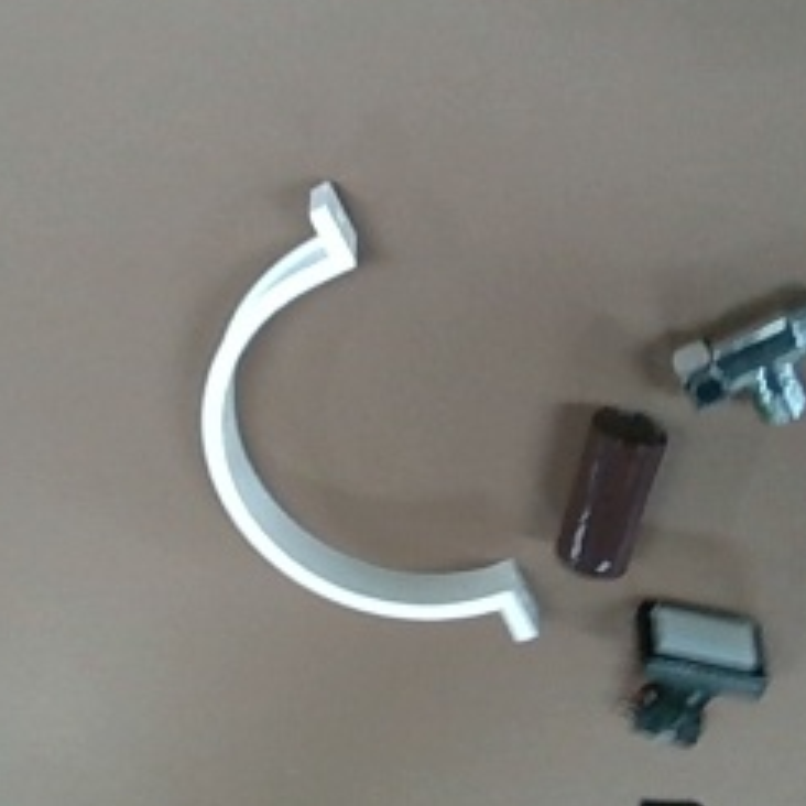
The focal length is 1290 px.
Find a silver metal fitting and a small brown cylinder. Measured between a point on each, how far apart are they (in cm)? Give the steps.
Silver metal fitting: pixel (748, 358), depth ≈ 45.9 cm
Small brown cylinder: pixel (625, 447), depth ≈ 47.2 cm
Offset across the image ≈ 5.2 cm
Depth offset = 47.2 − 45.9 = 1.3 cm
Distance = √(offset across the image² + depth offset²) = √(5.2² + 1.3²) = 5.4 cm
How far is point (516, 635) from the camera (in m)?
0.512
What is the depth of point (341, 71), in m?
0.445
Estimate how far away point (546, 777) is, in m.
0.574
